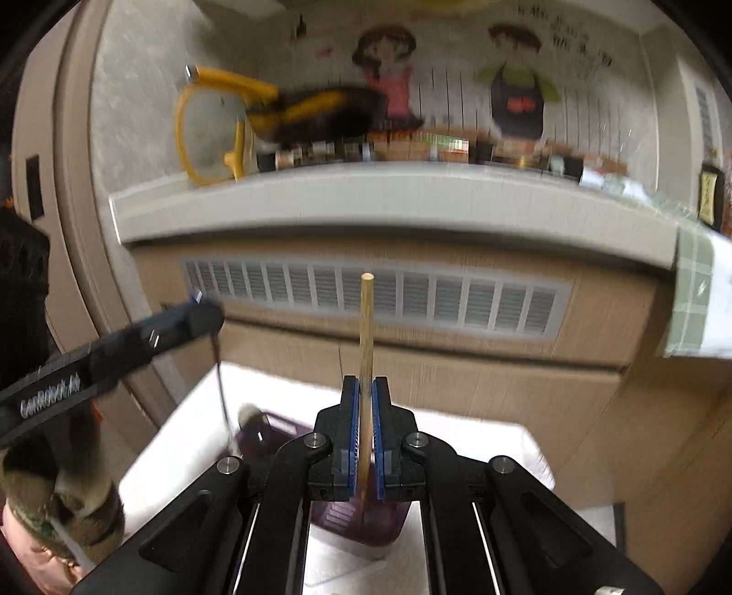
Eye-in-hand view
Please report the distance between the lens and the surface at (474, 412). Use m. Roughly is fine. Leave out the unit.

0.39

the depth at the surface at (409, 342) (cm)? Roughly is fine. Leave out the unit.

36

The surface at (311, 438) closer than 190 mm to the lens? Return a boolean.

True

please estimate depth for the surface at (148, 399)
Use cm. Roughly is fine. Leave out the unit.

54

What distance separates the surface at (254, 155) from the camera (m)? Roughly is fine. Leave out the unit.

0.67

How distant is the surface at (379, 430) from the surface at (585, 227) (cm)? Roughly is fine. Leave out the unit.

27

